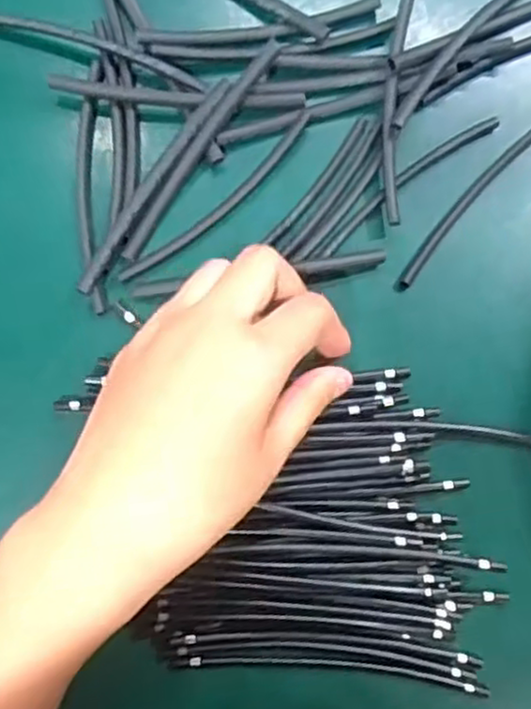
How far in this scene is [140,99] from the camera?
0.340 m

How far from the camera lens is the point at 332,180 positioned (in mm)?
336

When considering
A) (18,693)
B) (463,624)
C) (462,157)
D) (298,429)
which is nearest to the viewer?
(18,693)

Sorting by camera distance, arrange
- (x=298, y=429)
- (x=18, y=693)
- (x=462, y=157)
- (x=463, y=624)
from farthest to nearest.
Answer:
(x=462, y=157) → (x=463, y=624) → (x=298, y=429) → (x=18, y=693)

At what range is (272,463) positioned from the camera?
276 millimetres

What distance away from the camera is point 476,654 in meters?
0.314

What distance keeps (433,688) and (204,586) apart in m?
0.117

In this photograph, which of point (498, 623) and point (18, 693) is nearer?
point (18, 693)

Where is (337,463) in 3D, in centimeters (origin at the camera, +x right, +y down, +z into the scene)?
(3.2, 4.9, 31.6)

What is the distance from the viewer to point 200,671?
1.022ft

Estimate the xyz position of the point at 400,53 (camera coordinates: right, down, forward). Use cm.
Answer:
(6.2, -13.8, 33.8)

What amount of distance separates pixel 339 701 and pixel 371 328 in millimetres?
173

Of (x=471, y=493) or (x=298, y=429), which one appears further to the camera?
(x=471, y=493)

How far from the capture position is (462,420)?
334mm

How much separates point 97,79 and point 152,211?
6.5cm

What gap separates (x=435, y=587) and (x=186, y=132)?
0.764 feet

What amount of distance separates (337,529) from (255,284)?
0.362 feet

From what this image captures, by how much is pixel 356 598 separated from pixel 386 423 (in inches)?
3.13

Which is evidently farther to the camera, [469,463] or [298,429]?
[469,463]

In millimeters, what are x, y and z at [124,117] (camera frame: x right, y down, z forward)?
(-64, -108, 337)

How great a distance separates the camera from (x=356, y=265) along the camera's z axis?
331 millimetres

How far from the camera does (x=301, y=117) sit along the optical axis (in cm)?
33.9

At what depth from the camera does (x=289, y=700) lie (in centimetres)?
31.2
